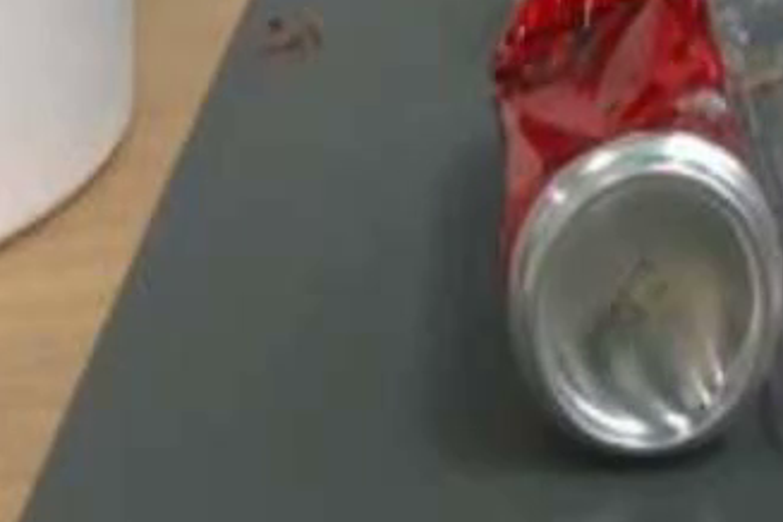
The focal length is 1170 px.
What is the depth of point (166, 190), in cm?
38.7
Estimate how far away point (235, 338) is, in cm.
31.0
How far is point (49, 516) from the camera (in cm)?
26.5
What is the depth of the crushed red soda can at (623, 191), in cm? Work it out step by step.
True size ≈ 5.0 cm
Edge pixels: (506, 199), (757, 183)
Size in the image = √((757 − 506)² + (199 − 183)²) = 252 px
Depth = focal length × true size ÷ size in the image = 1170 × 5.0 ÷ 252 = 23.2 cm
